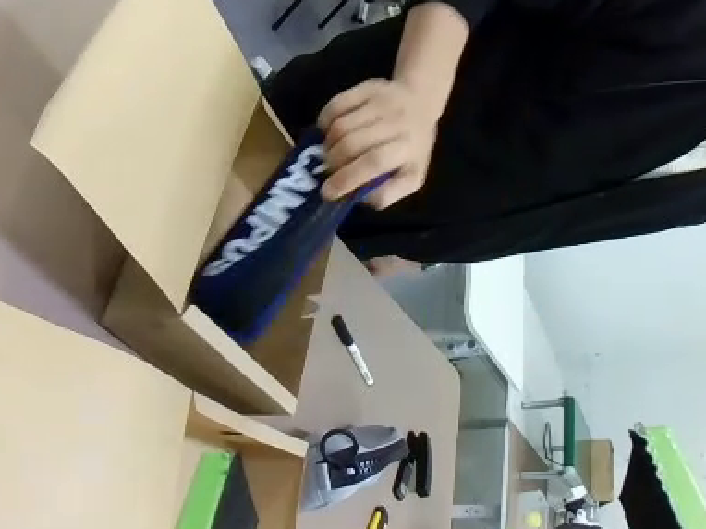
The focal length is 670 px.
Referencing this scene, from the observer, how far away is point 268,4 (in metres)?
2.535

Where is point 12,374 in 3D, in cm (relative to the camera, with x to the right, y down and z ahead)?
(-19.2, 6.0, 34.0)

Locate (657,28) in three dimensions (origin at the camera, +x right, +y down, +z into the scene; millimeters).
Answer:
(351, -280, 696)

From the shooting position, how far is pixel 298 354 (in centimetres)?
69.2

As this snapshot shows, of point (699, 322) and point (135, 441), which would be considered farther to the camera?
point (699, 322)

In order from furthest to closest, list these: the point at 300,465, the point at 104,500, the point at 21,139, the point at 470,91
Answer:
the point at 470,91
the point at 300,465
the point at 21,139
the point at 104,500

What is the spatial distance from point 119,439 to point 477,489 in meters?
1.827

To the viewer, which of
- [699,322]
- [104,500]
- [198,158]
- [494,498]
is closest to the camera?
[104,500]

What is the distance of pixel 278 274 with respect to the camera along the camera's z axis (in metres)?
0.568

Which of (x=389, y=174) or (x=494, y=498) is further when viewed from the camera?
(x=494, y=498)

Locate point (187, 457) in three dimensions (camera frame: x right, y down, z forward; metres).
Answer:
(-0.156, 0.178, 0.595)

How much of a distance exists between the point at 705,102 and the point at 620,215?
187mm

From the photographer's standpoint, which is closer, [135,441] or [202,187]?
[135,441]

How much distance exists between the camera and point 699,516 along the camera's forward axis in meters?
0.101

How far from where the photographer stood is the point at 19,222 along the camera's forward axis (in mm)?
454

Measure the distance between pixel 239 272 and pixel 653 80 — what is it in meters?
0.530

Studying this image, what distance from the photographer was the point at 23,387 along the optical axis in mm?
345

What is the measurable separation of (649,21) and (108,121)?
0.609 m

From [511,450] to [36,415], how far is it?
1913mm

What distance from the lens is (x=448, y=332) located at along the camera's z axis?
1598mm

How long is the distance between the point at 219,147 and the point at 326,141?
97mm

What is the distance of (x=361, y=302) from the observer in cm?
95.9

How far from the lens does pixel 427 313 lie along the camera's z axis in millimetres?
1668
